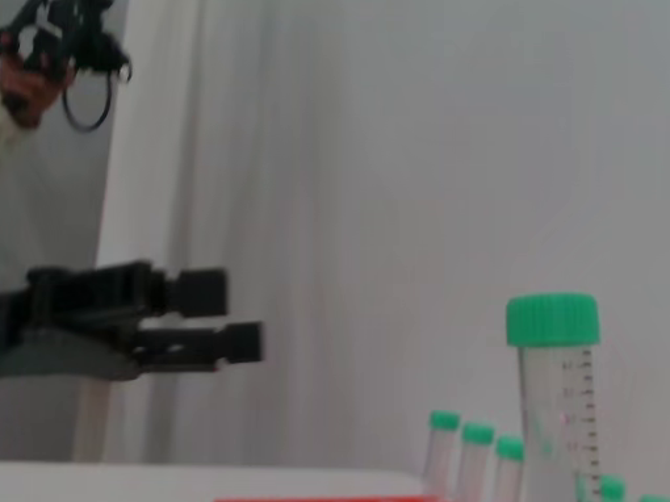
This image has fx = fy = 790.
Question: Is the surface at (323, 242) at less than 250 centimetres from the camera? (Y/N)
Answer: Y.

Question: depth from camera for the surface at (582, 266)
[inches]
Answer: Approximately 26.3 inches.

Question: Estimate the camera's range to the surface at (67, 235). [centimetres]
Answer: Approximately 164.6 centimetres.

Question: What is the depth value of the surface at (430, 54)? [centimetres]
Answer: Approximately 90.9 centimetres.

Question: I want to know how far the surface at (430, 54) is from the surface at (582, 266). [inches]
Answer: Approximately 13.9 inches.

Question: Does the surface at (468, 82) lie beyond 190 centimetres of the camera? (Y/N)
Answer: N.

